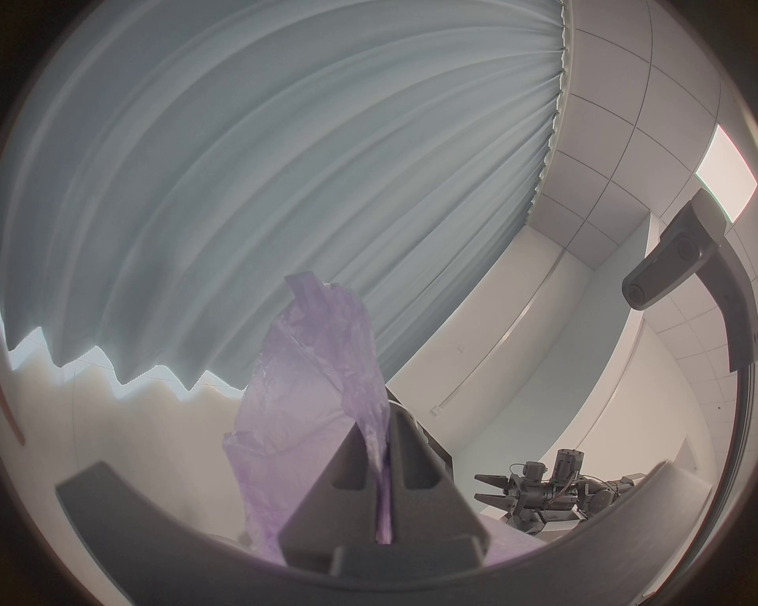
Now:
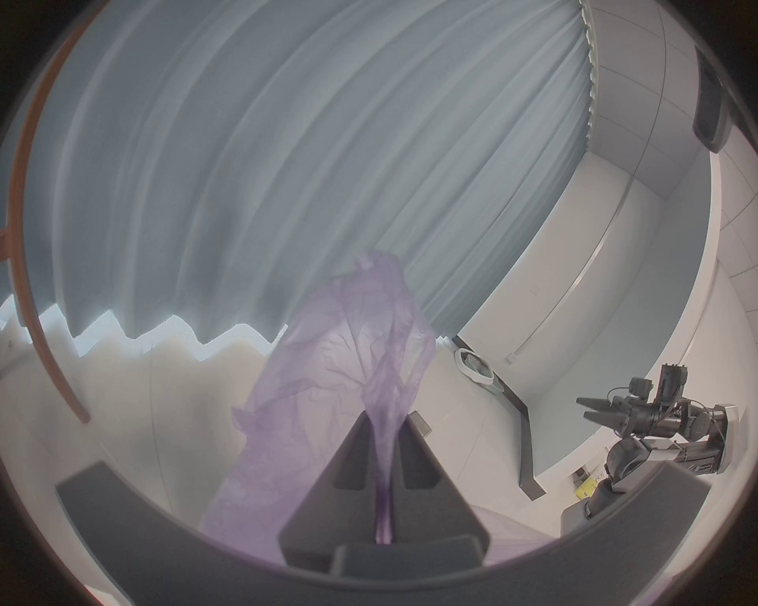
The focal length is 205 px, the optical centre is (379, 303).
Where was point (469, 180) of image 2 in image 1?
[406, 253]
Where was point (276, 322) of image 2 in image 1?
[196, 369]
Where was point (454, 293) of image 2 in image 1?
[382, 349]
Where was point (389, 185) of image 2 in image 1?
[326, 251]
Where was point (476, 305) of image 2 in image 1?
[405, 359]
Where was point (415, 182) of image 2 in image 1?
[351, 252]
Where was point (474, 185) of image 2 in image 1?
[410, 257]
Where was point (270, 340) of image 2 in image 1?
[188, 387]
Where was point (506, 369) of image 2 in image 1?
[431, 421]
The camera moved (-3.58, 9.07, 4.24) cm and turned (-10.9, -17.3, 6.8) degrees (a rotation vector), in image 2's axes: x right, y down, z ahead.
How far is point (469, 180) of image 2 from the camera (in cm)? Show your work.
In image 1: (406, 253)
Lens distortion: too large to triangulate
Depth ≈ 70.3 cm
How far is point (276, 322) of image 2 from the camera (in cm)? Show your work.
In image 1: (196, 369)
Lens distortion: too large to triangulate
Depth ≈ 61.1 cm
